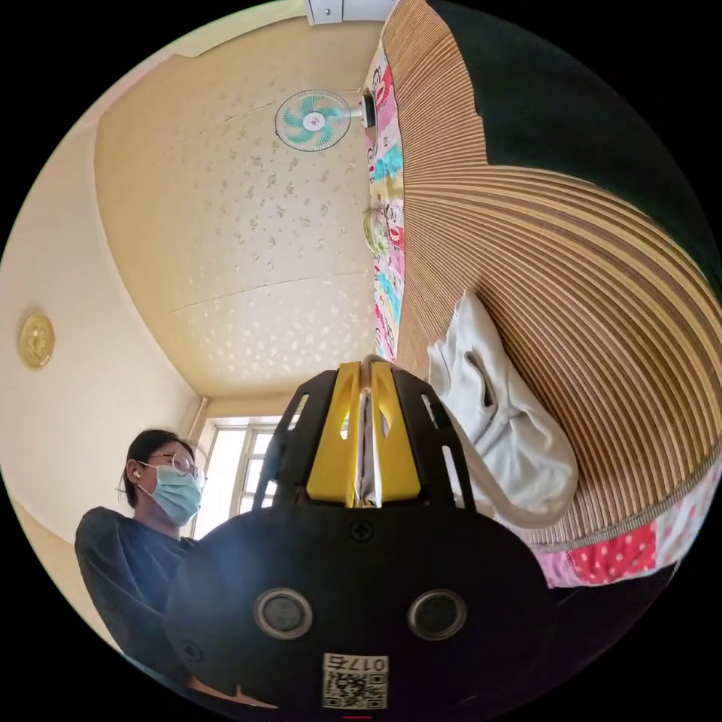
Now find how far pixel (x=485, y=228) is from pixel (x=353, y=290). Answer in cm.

145.3 cm

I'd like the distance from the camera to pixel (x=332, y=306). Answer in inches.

67.3 in

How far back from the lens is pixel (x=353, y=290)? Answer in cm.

161.8 cm

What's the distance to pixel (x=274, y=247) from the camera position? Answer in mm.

1313 mm

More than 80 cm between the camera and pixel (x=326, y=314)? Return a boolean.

true

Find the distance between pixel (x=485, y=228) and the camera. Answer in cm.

24.4 cm

